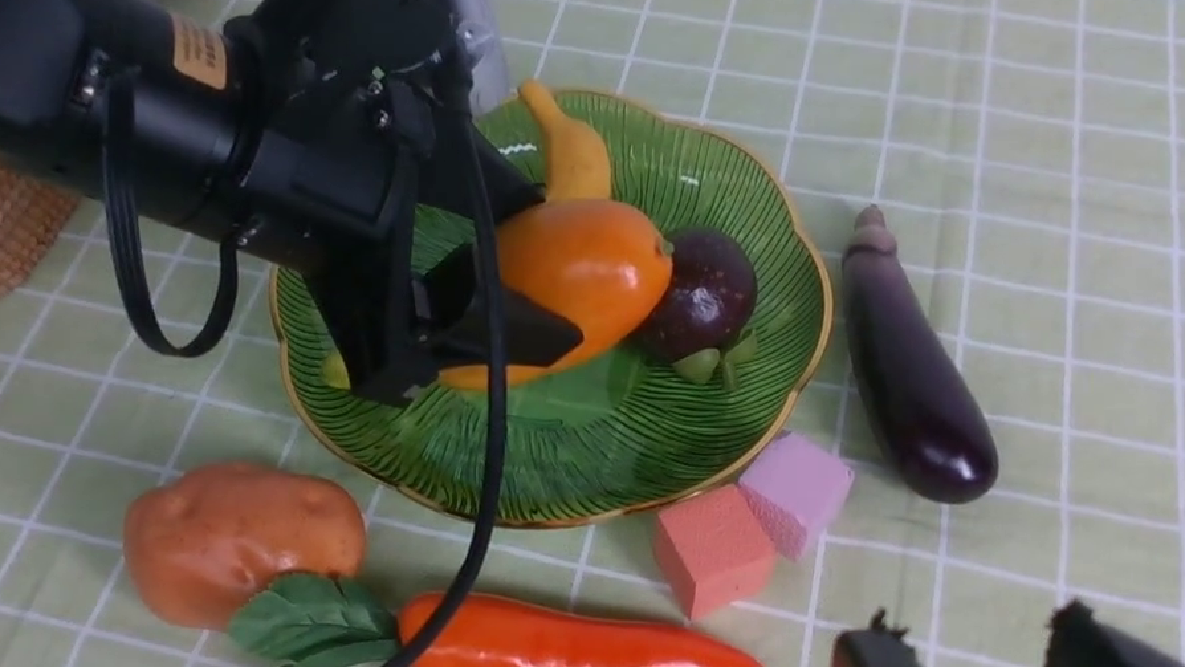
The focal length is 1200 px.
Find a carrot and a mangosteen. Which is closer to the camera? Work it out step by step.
Carrot: at (516, 647), depth ≈ 45.7 cm
Mangosteen: at (687, 336), depth ≈ 51.7 cm
Comparison: 45.7 < 51.7
Closer: carrot
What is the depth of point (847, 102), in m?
0.656
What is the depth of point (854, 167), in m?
0.628
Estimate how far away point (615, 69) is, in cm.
67.9
